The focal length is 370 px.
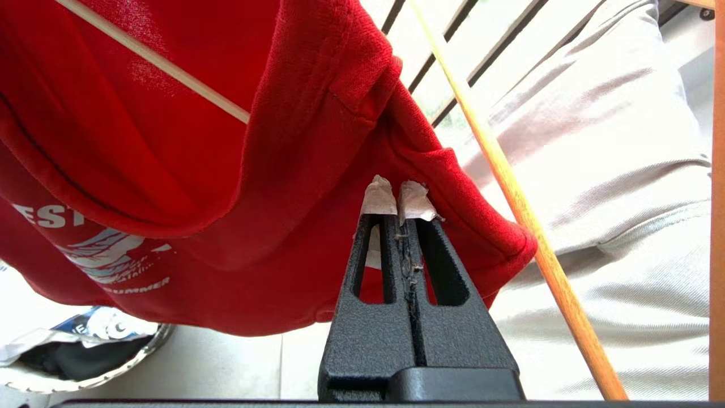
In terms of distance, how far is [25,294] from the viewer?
0.778 metres
